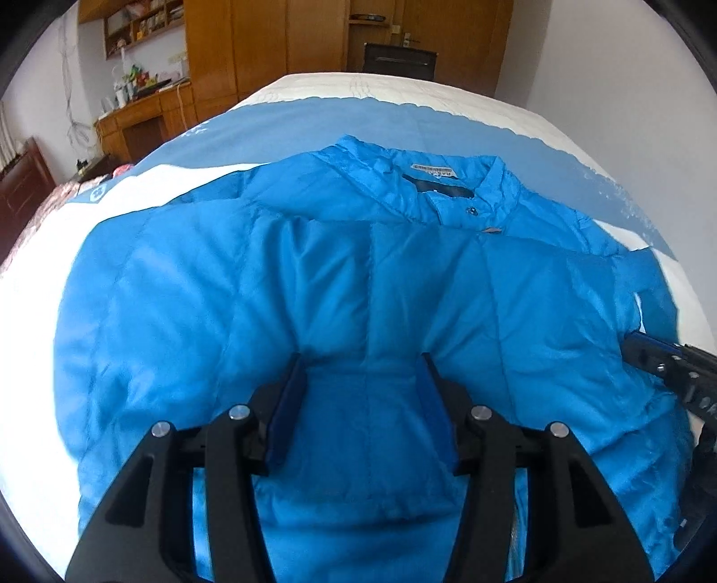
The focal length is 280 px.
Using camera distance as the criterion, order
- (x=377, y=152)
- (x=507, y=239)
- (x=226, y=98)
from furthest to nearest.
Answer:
(x=226, y=98) > (x=377, y=152) > (x=507, y=239)

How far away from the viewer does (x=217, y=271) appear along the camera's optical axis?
0.14 m

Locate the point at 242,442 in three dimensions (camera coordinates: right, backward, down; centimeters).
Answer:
(-3.2, -6.3, 4.0)

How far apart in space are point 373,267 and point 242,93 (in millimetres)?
1906

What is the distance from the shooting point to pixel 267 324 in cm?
12.2

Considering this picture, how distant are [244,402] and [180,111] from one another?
217.6 cm

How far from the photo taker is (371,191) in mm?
189

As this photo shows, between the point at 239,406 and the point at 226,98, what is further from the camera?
the point at 226,98

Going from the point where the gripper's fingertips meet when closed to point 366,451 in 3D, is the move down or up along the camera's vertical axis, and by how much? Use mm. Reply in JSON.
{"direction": "down", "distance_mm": 26}

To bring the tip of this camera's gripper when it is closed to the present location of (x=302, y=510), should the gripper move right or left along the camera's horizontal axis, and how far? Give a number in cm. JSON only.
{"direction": "left", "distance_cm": 2.1}

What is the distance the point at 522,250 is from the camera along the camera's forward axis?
167 millimetres

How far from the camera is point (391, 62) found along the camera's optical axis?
1.13 meters

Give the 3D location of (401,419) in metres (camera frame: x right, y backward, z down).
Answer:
(0.017, -0.103, 0.050)

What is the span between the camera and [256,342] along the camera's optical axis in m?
0.12

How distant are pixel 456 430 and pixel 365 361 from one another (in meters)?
0.06

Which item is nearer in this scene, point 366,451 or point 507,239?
point 366,451

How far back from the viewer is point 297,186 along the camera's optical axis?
0.615 ft

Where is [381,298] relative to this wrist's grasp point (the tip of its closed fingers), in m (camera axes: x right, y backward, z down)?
(0.011, -0.005, -0.033)

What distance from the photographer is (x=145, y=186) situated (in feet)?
0.69

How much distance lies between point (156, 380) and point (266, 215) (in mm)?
113

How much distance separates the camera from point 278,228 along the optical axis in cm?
15.0

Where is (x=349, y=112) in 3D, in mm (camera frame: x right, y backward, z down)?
(-16, -359, -283)

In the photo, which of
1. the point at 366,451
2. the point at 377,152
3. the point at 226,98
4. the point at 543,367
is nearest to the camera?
the point at 366,451

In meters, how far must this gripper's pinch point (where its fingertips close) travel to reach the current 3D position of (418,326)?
0.04

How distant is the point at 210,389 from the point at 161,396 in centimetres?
2.7

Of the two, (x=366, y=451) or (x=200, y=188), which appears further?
(x=200, y=188)
